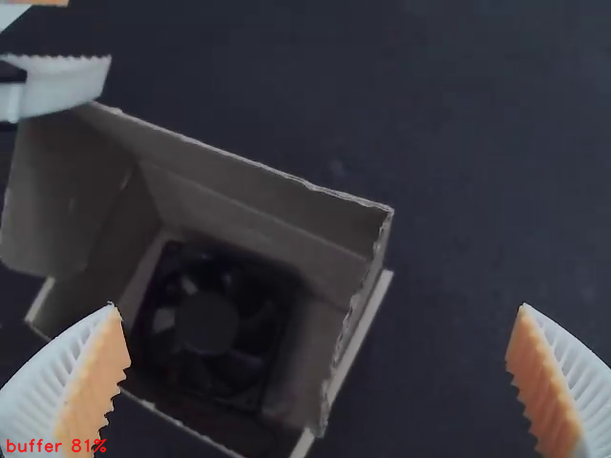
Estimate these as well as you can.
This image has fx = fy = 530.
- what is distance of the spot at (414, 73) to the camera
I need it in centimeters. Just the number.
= 49.0
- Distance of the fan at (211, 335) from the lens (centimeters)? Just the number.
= 32.5
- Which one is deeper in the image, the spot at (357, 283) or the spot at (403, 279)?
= spot at (403, 279)
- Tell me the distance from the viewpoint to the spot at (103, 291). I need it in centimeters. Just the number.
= 34.0
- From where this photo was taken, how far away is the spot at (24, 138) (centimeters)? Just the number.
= 20.6
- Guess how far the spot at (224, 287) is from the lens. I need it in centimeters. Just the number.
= 35.7
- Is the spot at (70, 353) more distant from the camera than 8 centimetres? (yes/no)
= yes
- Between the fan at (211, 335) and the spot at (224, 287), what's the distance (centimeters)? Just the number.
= 4.2
